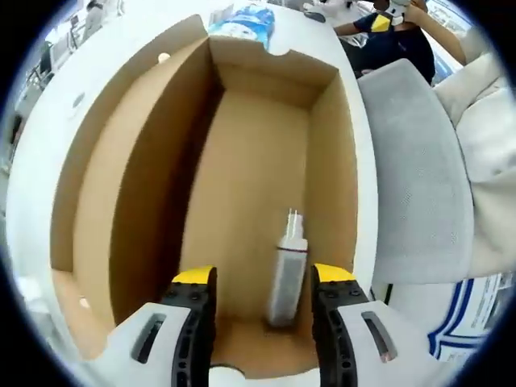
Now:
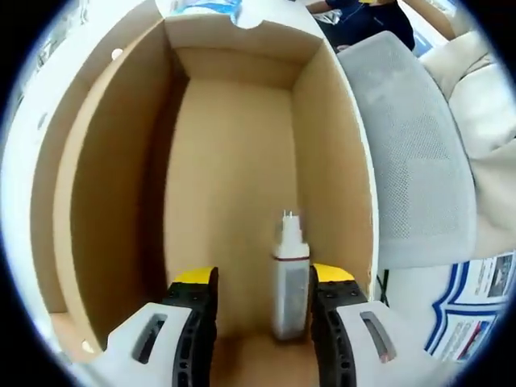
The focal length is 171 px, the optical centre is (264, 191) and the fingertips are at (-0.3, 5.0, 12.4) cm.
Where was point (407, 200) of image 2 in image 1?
[408, 216]
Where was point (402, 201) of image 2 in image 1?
[404, 217]
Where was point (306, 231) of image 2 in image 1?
[307, 230]
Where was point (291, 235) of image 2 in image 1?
[294, 230]
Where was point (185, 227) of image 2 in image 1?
[207, 215]
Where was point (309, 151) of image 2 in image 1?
[317, 164]
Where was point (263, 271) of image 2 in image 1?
[265, 260]
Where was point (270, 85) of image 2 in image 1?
[292, 105]
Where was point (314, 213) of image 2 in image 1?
[315, 214]
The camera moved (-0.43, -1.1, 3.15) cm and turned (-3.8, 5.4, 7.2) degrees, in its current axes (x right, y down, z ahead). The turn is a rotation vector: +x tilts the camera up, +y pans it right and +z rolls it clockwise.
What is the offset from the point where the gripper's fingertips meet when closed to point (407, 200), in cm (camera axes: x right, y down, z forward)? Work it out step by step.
Same point in image 1: (408, 216)
Lens distortion: significant, but it mostly cancels in the depth
Without the rotation = (408, 216) rotated by (3.8, -5.4, -7.2) degrees = (383, 187)
Parallax in x = 383 − 407 = -24 px
Pixels from centre = 383 − 264 = 119 px
Depth = (focal length × move right − pixels from centre × move ahead) / parallax = (171 × (-0.43) − 119 × 3.15) / (-24) = (-73.53 − 374.85) / (-24) = -448.38 / (-24) = 18.7 cm
Right of the camera ≈ 21.4 cm
Down from the camera ≈ 1.3 cm
Offset = (right, down, depth) − fingertips = (21.4, 1.3, 18.7) − (-0.3, 5.0, 12.4) = (21.7, -3.7, 6.3) cm
Would closing now pinch that exact spot? no
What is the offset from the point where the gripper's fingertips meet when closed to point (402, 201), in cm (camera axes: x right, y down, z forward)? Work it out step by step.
Same point in image 1: (404, 217)
Lens distortion: significant, but it mostly cancels in the depth
Without the rotation = (404, 217) rotated by (3.8, -5.4, -7.2) degrees = (380, 189)
Parallax in x = 380 − 402 = -22 px
Pixels from centre = 380 − 264 = 116 px
Depth = (focal length × move right − pixels from centre × move ahead) / parallax = (171 × (-0.43) − 116 × 3.15) / (-22) = (-73.53 − 365.4) / (-22) = -438.93 / (-22) = 20.0 cm
Right of the camera ≈ 21.5 cm
Down from the camera ≈ 1.4 cm
Offset = (right, down, depth) − fingertips = (21.5, 1.4, 20.0) − (-0.3, 5.0, 12.4) = (21.8, -3.6, 7.6) cm
Would closing now pinch that exact spot? no
